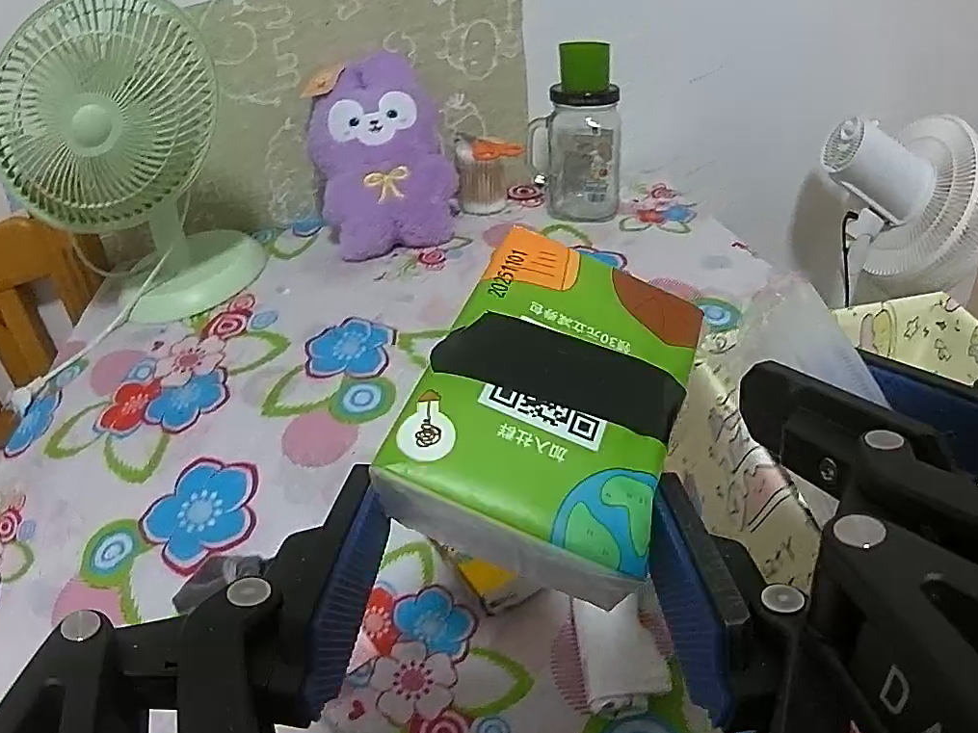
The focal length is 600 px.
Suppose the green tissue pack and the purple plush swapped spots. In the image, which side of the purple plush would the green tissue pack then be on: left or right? Left
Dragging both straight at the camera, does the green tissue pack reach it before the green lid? Yes
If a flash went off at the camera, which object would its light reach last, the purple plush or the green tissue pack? The purple plush
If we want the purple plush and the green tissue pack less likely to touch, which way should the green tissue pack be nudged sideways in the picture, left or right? Right
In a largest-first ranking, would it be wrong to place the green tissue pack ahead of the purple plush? Yes
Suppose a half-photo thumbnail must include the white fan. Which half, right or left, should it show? Right
